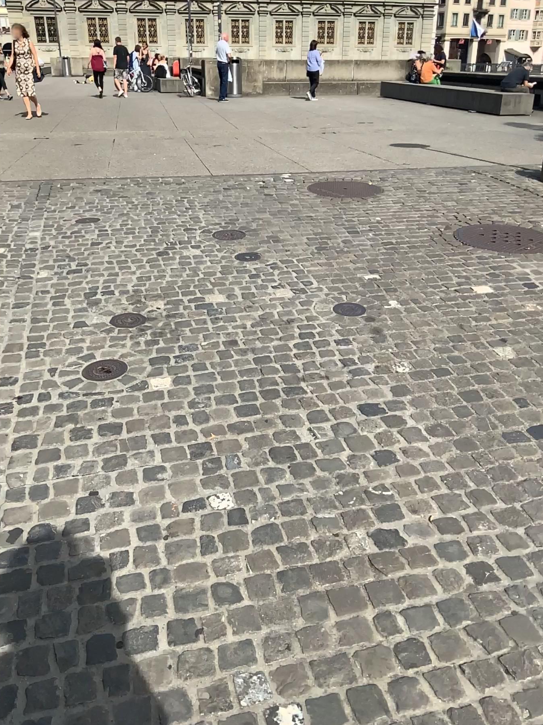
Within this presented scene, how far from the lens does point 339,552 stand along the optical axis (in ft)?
6.57

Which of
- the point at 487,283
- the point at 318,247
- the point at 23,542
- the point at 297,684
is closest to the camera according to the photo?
the point at 297,684

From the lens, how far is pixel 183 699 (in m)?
1.58

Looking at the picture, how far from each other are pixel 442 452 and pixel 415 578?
2.12ft

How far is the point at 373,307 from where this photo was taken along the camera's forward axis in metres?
3.59

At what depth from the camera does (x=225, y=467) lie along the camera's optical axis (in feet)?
7.74

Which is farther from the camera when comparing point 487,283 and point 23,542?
point 487,283

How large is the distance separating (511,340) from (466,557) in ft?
5.14

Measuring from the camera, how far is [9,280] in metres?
3.85

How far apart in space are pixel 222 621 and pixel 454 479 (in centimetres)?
99

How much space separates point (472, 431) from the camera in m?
2.55

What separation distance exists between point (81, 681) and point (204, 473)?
33.3 inches

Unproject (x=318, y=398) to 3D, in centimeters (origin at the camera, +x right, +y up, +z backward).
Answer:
(20, -15, -276)

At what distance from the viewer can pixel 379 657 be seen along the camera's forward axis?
1.68m

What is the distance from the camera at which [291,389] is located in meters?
2.83

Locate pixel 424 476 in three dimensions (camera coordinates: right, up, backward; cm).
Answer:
(55, -41, -231)

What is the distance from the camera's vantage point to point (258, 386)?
9.35 feet

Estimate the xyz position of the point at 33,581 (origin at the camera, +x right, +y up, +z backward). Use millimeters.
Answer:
(-696, -639, -1883)

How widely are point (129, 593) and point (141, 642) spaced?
17 cm

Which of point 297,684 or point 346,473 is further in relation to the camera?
point 346,473

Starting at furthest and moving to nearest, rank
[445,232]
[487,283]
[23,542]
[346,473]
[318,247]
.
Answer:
[445,232] > [318,247] > [487,283] > [346,473] > [23,542]

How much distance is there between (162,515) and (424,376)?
1.39m

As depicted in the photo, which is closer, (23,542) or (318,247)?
(23,542)
